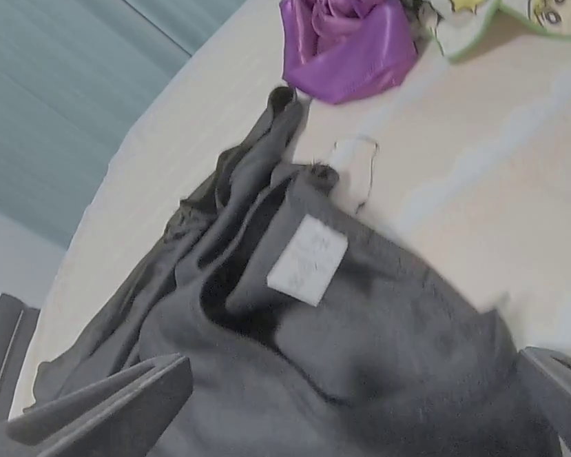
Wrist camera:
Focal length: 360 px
From the viewpoint of this shot, is the spot at (273, 70) under 30 inches away? Answer: yes
From the viewpoint of this shot, is the spot at (317, 70) under 4 inches away? Answer: no
From the viewpoint of this shot, is the spot at (249, 54) under 15 inches away? Answer: no
From the viewpoint of this shot, is the spot at (341, 177) under 4 inches away? Answer: no
From the viewpoint of this shot, is the spot at (359, 387) under 3.2 inches away? Answer: no
From the viewpoint of this shot, is the spot at (120, 277) under 30 inches away? Answer: yes
What's the depth of the spot at (374, 93) in this frame in inches? Answer: about 8.4 inches
